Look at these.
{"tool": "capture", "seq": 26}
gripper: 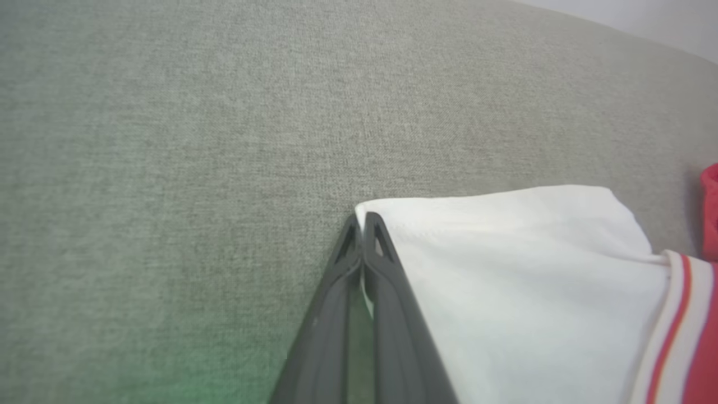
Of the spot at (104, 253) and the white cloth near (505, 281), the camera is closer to the spot at (104, 253).
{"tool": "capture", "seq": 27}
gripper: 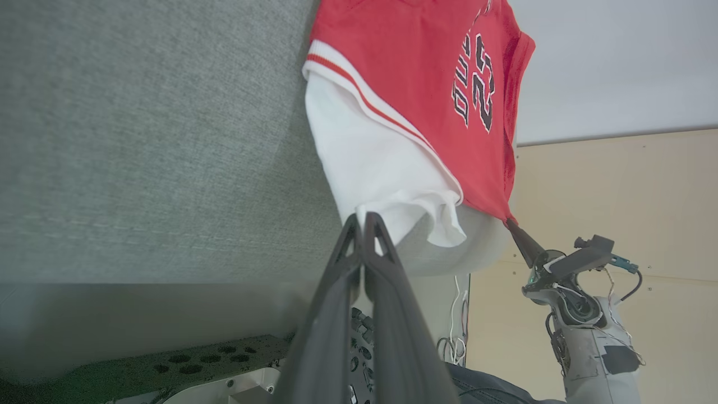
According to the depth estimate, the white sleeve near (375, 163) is 15 cm from the camera.
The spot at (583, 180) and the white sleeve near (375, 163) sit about 129 cm from each other.
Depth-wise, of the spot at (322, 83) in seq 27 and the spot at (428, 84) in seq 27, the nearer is the spot at (322, 83) in seq 27.
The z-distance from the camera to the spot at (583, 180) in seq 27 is 107 cm.
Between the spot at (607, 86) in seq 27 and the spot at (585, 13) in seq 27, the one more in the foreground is the spot at (585, 13) in seq 27.
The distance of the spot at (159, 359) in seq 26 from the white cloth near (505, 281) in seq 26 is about 12 cm.
